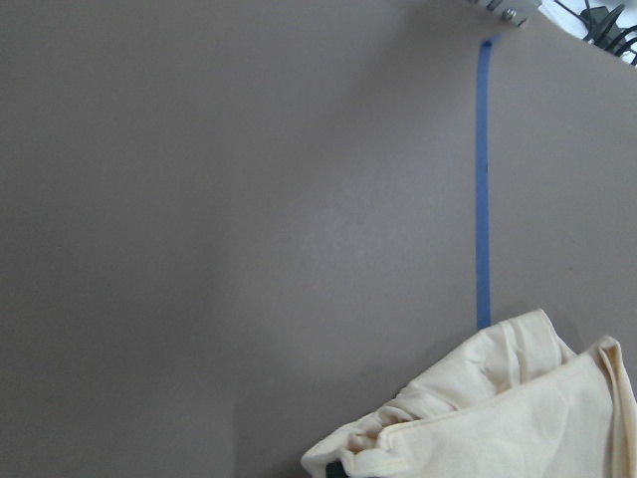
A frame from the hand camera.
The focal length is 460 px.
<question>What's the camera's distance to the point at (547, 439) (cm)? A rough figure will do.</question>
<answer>26 centimetres</answer>
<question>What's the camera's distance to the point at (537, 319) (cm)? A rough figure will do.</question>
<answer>29 centimetres</answer>
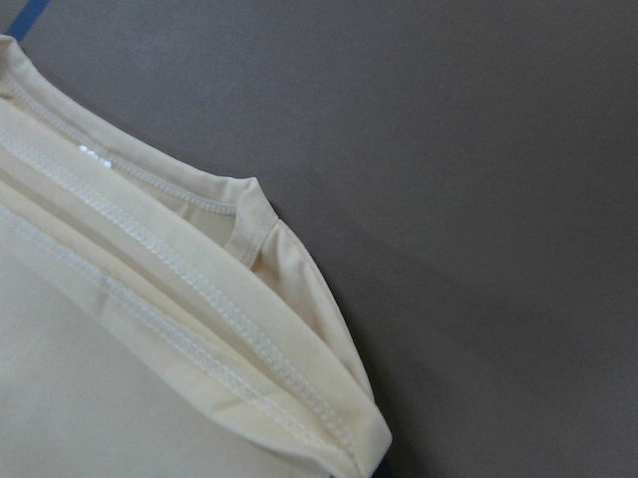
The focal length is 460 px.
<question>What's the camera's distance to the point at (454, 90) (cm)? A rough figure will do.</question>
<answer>20 centimetres</answer>
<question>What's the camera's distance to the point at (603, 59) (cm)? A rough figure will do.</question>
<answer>20 centimetres</answer>
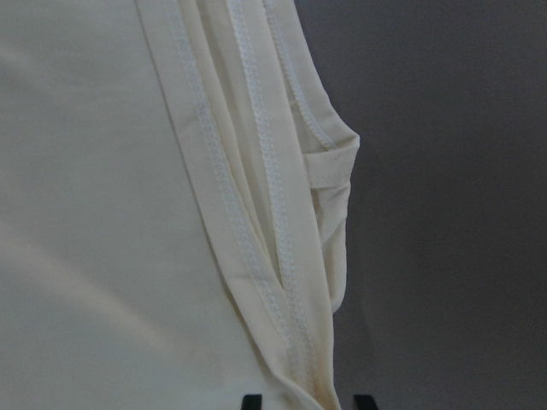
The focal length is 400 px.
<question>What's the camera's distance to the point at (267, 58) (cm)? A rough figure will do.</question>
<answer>20 centimetres</answer>
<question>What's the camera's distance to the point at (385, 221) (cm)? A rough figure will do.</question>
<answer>21 centimetres</answer>
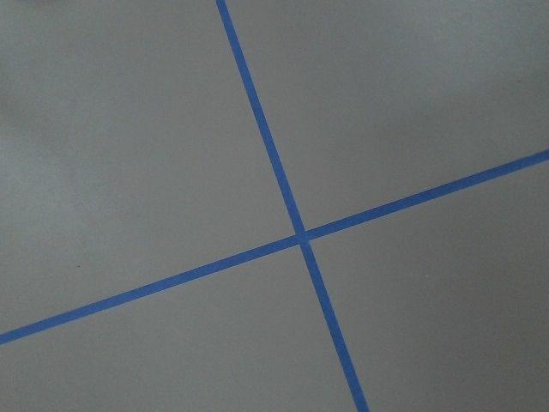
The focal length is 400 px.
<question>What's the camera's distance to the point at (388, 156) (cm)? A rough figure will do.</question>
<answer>40 centimetres</answer>
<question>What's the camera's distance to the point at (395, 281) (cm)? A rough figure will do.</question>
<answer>37 centimetres</answer>
